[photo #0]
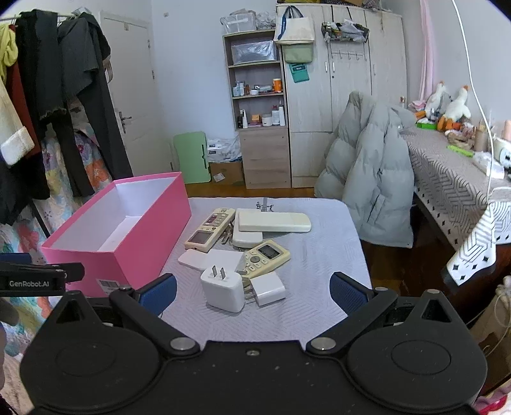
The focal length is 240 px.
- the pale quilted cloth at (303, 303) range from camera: 31 centimetres
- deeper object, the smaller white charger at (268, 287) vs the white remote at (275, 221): the white remote
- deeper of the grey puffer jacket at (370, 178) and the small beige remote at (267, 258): the grey puffer jacket
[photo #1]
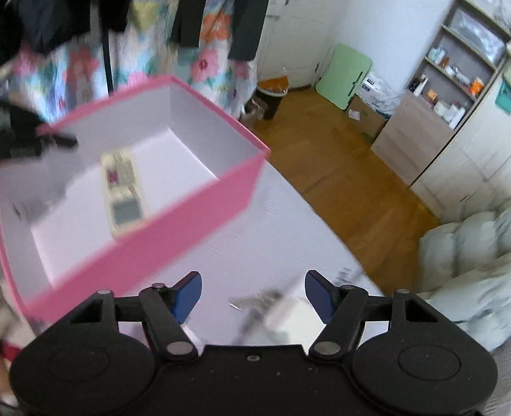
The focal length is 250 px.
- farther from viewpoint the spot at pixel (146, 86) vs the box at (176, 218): the spot at pixel (146, 86)
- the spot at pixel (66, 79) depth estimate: 55 centimetres
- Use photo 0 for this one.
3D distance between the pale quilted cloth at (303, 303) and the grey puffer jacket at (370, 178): 69 centimetres
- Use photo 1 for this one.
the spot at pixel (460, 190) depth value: 134 centimetres
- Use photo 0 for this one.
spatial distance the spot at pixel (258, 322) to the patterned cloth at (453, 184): 68 centimetres
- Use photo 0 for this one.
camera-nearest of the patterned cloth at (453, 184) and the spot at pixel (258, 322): the spot at pixel (258, 322)
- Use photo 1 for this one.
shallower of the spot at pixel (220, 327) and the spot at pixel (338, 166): the spot at pixel (220, 327)
